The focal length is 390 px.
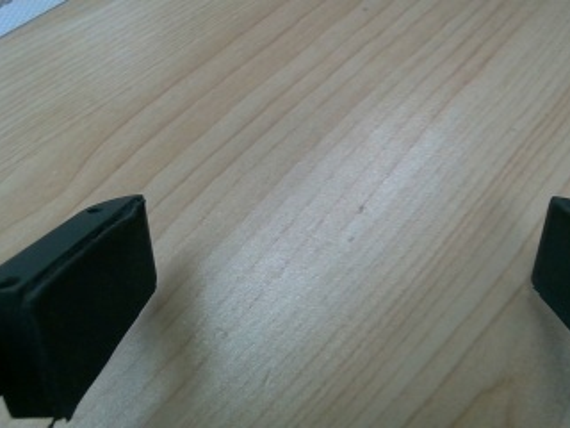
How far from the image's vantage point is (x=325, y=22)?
0.470 feet

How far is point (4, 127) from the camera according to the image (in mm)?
133

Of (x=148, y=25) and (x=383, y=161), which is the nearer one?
(x=383, y=161)

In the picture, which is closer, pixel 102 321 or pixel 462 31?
pixel 102 321

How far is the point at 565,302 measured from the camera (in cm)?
7.5

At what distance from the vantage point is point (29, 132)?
0.13 meters

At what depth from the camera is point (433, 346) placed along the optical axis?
9.4cm

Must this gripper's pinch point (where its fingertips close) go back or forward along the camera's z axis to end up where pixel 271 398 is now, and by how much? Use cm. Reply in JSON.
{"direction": "back", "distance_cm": 1.8}

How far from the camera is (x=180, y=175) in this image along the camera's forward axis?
120 mm

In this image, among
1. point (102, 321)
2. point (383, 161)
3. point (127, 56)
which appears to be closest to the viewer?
point (102, 321)

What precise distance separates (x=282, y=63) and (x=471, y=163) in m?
0.07

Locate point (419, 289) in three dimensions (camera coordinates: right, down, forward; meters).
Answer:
(0.036, 0.020, 0.100)

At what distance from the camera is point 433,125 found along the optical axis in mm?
121

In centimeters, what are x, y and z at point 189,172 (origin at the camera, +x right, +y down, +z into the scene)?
(-2.9, -1.3, 12.0)

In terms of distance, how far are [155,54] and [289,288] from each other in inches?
3.86

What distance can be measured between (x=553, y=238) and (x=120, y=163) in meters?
0.12

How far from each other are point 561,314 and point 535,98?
0.262ft

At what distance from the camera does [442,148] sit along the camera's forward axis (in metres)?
0.12

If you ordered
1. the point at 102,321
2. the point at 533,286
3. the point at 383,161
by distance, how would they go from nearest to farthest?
the point at 102,321, the point at 533,286, the point at 383,161

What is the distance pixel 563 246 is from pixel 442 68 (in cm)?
8.0

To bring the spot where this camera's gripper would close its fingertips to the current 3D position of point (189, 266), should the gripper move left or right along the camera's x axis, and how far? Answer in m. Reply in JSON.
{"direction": "left", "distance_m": 0.045}

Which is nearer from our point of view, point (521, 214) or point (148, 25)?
point (521, 214)

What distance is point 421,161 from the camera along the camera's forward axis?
0.380ft

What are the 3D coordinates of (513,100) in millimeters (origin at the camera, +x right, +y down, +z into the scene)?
(77, -38, 123)

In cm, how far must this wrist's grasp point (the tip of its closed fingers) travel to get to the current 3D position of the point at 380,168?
1.9

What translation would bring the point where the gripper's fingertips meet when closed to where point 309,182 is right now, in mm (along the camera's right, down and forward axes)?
(-12, -11, 6)

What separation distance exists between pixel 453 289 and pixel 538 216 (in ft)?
0.12
